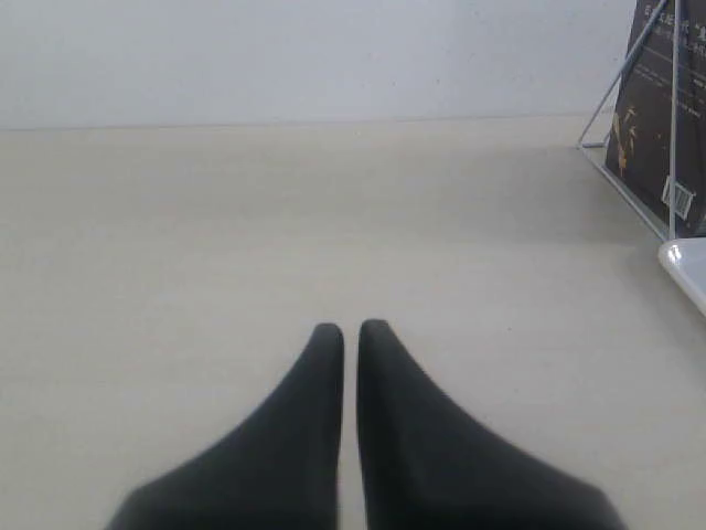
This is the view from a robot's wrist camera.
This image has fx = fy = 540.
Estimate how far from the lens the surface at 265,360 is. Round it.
36 centimeters
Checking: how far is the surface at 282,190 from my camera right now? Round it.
55 centimeters
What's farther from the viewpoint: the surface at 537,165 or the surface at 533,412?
the surface at 537,165
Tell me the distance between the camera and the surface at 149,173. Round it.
58 centimeters
